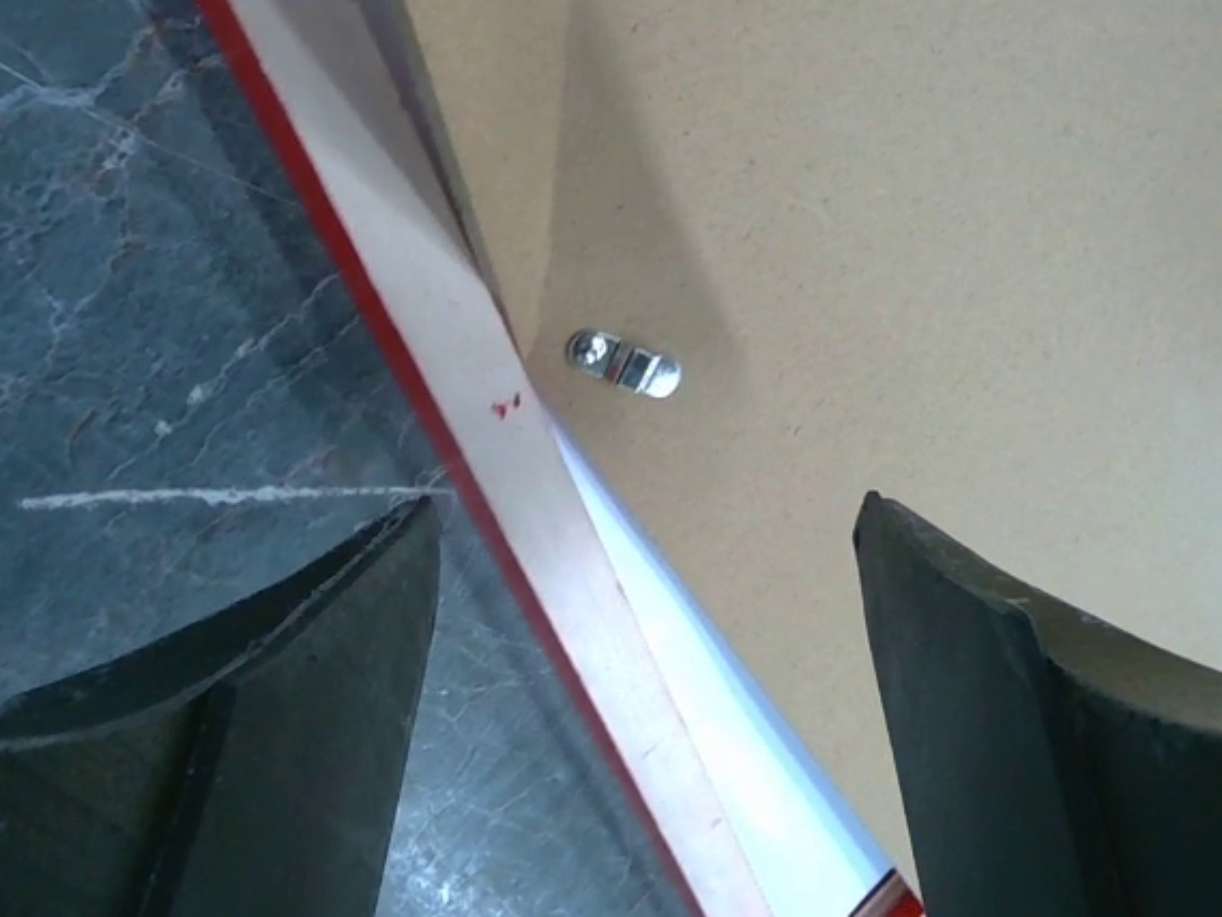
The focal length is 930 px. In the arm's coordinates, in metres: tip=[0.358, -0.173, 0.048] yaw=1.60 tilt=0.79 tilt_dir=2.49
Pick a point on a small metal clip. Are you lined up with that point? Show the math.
Small metal clip: pixel (643, 370)
Going straight down, the gripper lands at: (573, 471)
Error right in the picture ≈ 0.014 m
Error up in the picture ≈ 0.018 m
Picture right, in the arm's axes = (cos(yaw), sin(yaw)) = (cos(1.60), sin(1.60)) = (-0.029, 1.000)
Picture up, in the arm's axes = (-sin(yaw), cos(yaw)) = (-1.000, -0.029)
Move = error right × picture right + error up × picture up = 0.014 × (-0.029, 1.000) + 0.018 × (-1.000, -0.029) = (-0.018, 0.013) m
Goal = tip + move = (0.358, -0.173) + (-0.018, 0.013) = (0.340, -0.160) m
Distance to move = √((-0.018)² + 0.013²) = 0.022 m
Lined up (within 0.02 m)? 0.022 ≥ 0.02, so no
